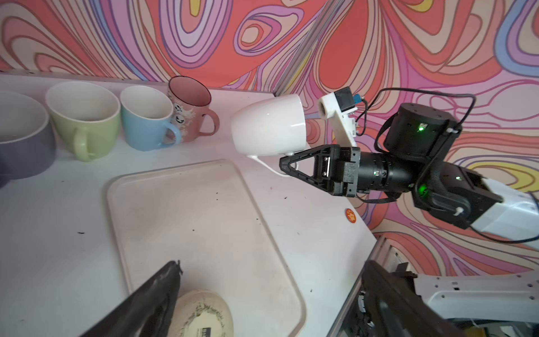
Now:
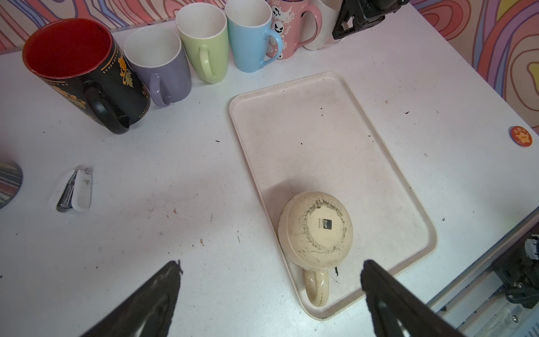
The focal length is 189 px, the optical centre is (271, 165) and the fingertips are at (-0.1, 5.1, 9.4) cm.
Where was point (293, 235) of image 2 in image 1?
out of view
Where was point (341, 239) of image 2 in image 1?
out of view
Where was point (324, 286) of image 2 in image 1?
out of view
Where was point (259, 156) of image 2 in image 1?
[139, 248]
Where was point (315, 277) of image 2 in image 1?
out of view
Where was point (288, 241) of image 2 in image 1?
out of view
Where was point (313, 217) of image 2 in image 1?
[191, 329]
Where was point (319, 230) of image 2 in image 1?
out of view
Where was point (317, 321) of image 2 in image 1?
out of view
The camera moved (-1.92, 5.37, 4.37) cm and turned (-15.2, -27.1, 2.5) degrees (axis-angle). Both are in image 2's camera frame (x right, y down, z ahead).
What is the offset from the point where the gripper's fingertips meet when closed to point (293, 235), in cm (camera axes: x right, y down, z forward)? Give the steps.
Same point in image 1: out of view, so can't triangulate
Depth: about 23.3 cm
Right of the camera: about 2.7 cm
Down from the camera: about 8.1 cm
Offset = (right, down, depth) - fingertips = (2.7, 8.1, 23.3) - (-0.1, 5.1, 9.4) = (2.8, 3.0, 13.9) cm
Between the fingers? no
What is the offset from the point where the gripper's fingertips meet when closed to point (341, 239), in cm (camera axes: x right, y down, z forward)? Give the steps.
Same point in image 1: out of view, so can't triangulate
Depth: about 22.7 cm
Right of the camera: about 8.5 cm
Down from the camera: about 8.3 cm
Offset = (right, down, depth) - fingertips = (8.5, 8.3, 22.7) - (-0.1, 5.1, 9.4) = (8.6, 3.2, 13.3) cm
Between the fingers? no
